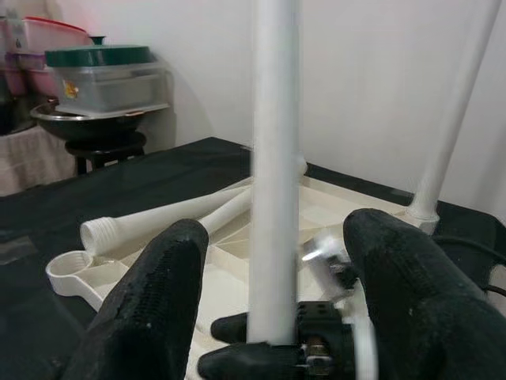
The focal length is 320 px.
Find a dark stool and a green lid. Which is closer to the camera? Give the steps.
Dark stool: at (100, 154), depth ~ 97.3 cm
Green lid: at (88, 55), depth ~ 85.2 cm
Comparison: 85.2 < 97.3
Closer to the camera: green lid
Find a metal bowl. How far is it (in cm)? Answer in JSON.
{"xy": [69, 127], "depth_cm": 89.9}
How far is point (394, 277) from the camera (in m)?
0.069
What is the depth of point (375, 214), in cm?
9.1
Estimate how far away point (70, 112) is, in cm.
95.8
